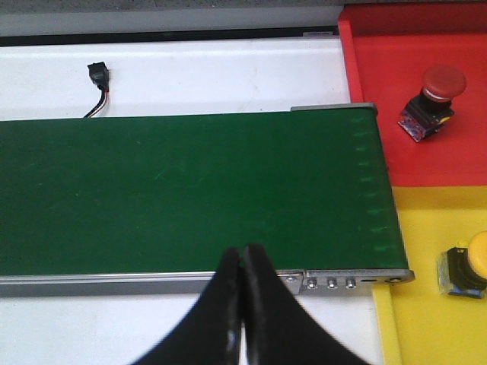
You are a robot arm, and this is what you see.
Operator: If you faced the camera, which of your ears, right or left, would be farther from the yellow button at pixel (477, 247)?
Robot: Right.
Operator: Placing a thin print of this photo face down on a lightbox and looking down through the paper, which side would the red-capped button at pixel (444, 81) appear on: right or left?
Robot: Left.
